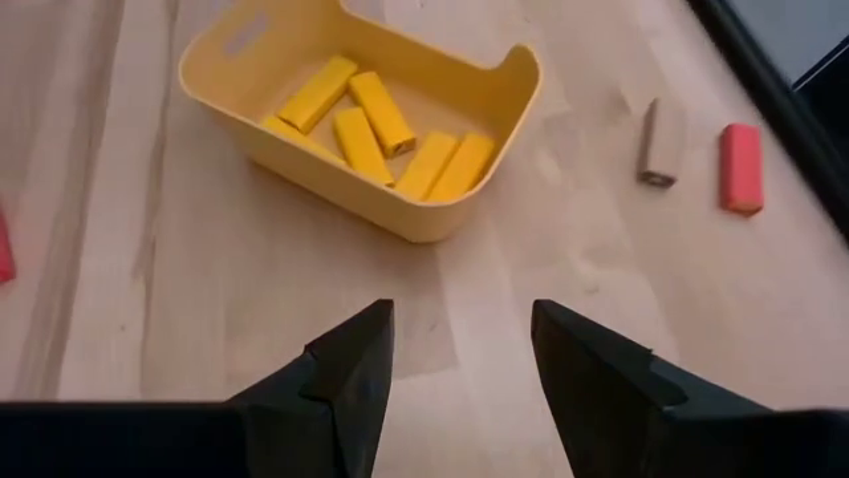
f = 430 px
Q1. Should the robot shift its gripper right or left to make more space between the gripper and the yellow tray seen at (252,59)?
A1. right

Q2. To bring the red block seen at (740,190) to the yellow tray seen at (252,59), is the motion to the right or to the left in the image?
A2. left

Q3. Which direction should the gripper move sideways to give the yellow block seen at (320,93) a wide berth?
A3. right

Q4. If the goal is to close the gap to the yellow tray seen at (252,59), should the gripper travel up or down in the image?
A4. up

